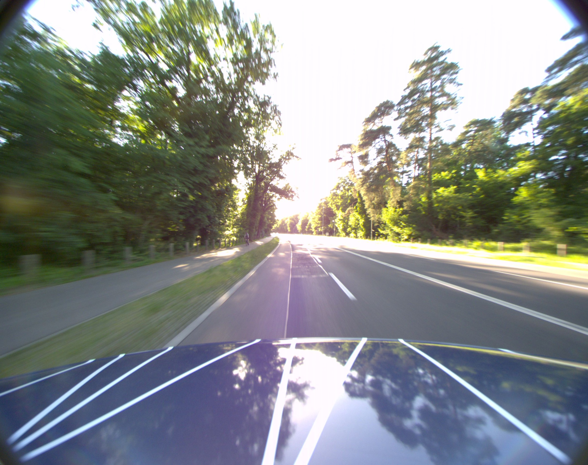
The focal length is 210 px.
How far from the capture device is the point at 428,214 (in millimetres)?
28111

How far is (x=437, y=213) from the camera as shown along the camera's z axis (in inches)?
1223

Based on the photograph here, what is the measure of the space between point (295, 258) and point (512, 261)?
11.2 meters

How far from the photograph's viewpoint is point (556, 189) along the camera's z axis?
73.8 feet

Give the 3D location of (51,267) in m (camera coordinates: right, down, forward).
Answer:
(-9.23, 1.23, 7.83)

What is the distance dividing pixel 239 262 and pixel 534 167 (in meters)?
35.3

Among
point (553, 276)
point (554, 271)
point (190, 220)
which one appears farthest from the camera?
point (190, 220)

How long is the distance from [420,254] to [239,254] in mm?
12978

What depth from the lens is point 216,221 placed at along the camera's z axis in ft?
65.1

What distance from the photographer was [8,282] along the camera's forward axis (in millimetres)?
5981

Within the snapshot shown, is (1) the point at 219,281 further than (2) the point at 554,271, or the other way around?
(2) the point at 554,271

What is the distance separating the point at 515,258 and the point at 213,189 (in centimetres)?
2185

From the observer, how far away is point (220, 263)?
453 inches

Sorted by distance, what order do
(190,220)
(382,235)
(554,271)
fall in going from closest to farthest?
1. (554,271)
2. (190,220)
3. (382,235)

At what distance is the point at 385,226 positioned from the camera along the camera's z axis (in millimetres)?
35107

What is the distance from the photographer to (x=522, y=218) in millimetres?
20072

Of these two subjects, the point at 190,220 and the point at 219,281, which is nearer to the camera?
the point at 219,281

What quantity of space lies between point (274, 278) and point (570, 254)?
54.8 ft

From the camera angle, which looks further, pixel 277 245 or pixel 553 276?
pixel 277 245

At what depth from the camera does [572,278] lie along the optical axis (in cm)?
670

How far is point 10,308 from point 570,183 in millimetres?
43162

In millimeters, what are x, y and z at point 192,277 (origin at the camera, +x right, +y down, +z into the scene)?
(-3989, 1637, 8020)

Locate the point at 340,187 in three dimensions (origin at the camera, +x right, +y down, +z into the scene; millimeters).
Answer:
(14462, -15169, 66017)
